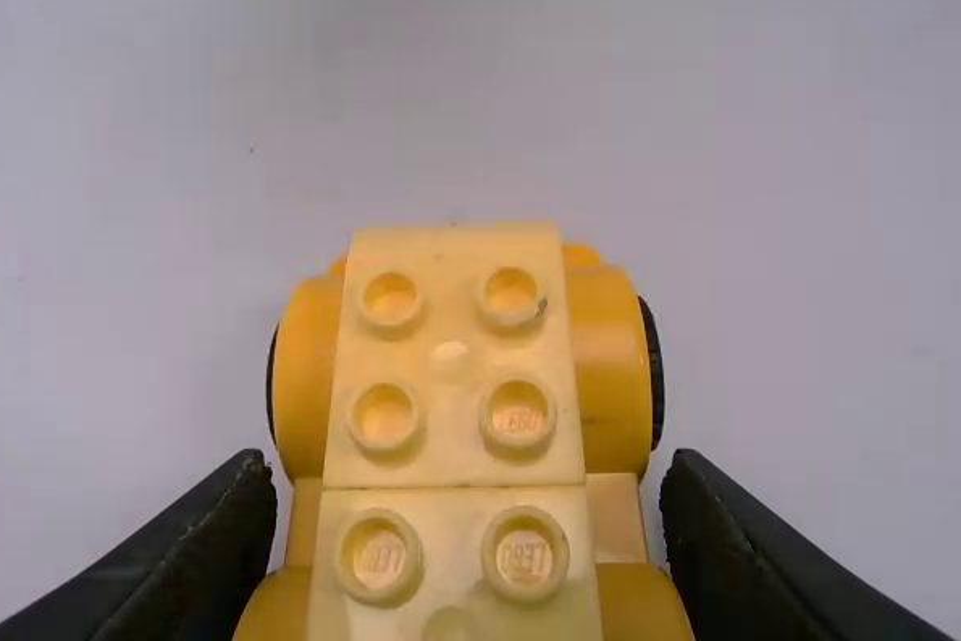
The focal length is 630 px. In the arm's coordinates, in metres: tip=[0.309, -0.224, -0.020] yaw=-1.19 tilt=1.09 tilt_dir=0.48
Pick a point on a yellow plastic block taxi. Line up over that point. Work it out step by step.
Yellow plastic block taxi: at (453, 407)
Where the gripper would land: (461, 488)
Offset right in the image ≈ 0.003 m
Offset up in the image ≈ 0.003 m
Image right, in the arm's axes = (cos(yaw), sin(yaw)) = (cos(-1.19), sin(-1.19)) = (0.372, -0.928)
Image up, in the arm's axes = (-sin(yaw), cos(yaw)) = (0.928, 0.372)
Move = offset right × image right + offset up × image up = 0.003 × (0.372, -0.928) + 0.003 × (0.928, 0.372) = (0.004, -0.002) m
Target = tip + move = (0.309, -0.224) + (0.004, -0.002) = (0.313, -0.226) m
Distance to move = √(0.004² + (-0.002)²) = 0.004 m
Already lined up (within 0.02 m)? 0.004 < 0.02, so yes
